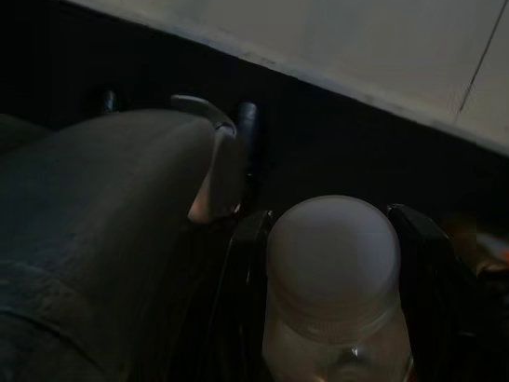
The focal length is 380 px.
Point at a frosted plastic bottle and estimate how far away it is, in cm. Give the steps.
Pixel: (336, 328)
Endpoints: (268, 288), (397, 288)
Size in the image = 397 − 268 = 129 px
True size ≈ 3.0 cm
Depth = focal length × true size ÷ size in the image = 380 × 3.0 ÷ 129 = 8.8 cm
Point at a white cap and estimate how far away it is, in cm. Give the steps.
Pixel: (333, 253)
Endpoints: (333, 196), (333, 342)
Size in the image = 342 − 196 = 146 px
True size ≈ 3.5 cm
Depth = focal length × true size ÷ size in the image = 380 × 3.5 ÷ 146 = 9.1 cm
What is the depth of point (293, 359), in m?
0.10
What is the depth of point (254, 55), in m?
0.61
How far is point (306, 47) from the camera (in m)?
0.61
